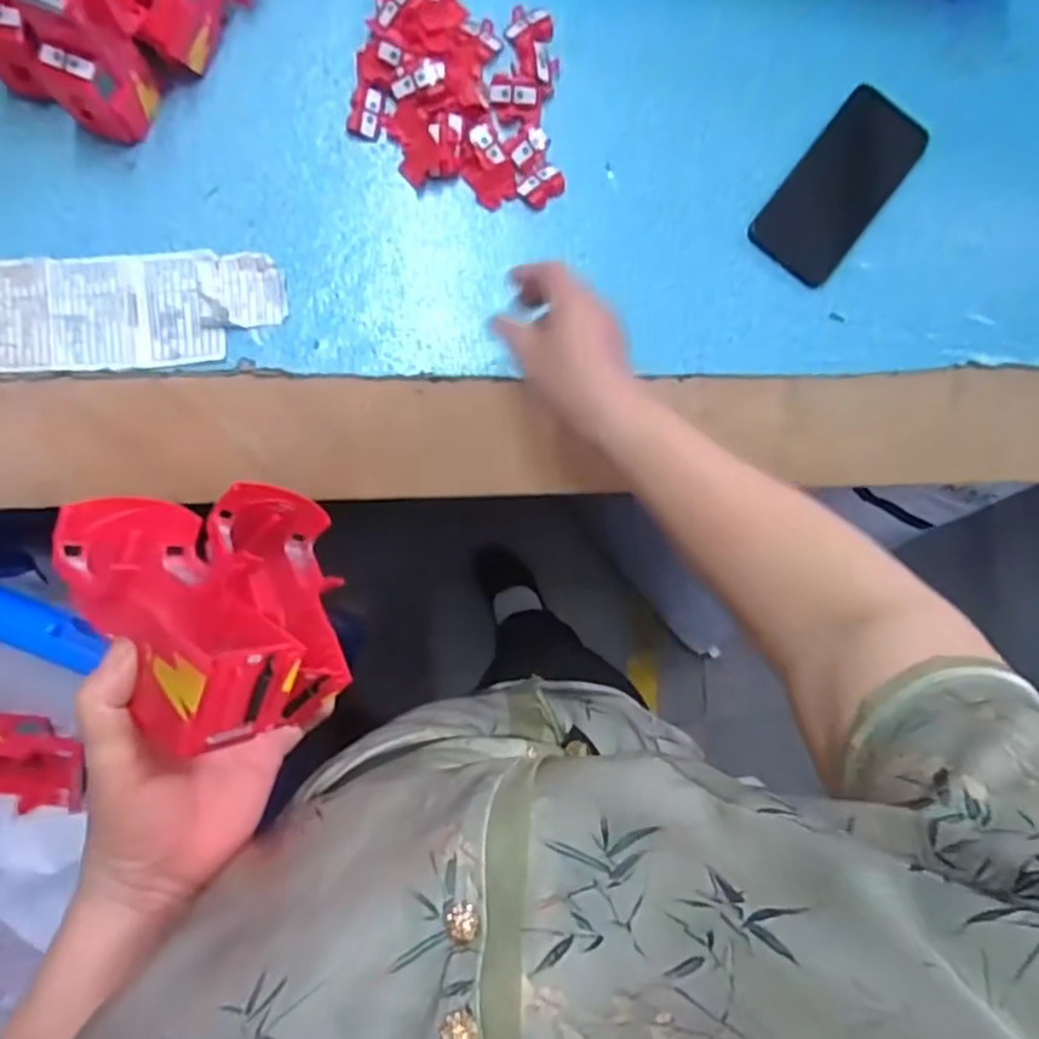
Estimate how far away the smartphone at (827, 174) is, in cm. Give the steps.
Edge pixels: (900, 109), (778, 264)
Physical size across the line of sight ≈ 16.4 cm
Apparent size = sqrt((900 - 778)^2 + (264 - 109)^2) = 197 px
Focal length ≈ 700 px
Depth = focal length * physical size / apparent size = 700 * 16.4 / 197 = 58.3 cm
